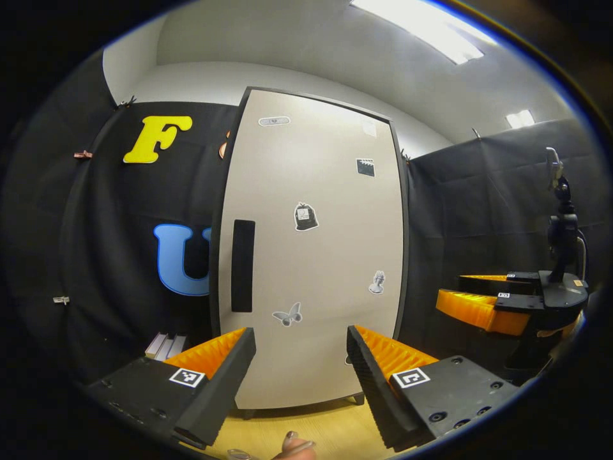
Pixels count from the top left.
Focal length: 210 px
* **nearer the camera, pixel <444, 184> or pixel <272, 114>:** Pixel <272, 114>.
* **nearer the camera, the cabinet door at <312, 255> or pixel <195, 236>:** The cabinet door at <312, 255>.
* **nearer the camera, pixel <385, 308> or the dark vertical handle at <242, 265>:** The dark vertical handle at <242, 265>.
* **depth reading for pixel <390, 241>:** 38.5 cm.
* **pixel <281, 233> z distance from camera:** 32.8 cm.
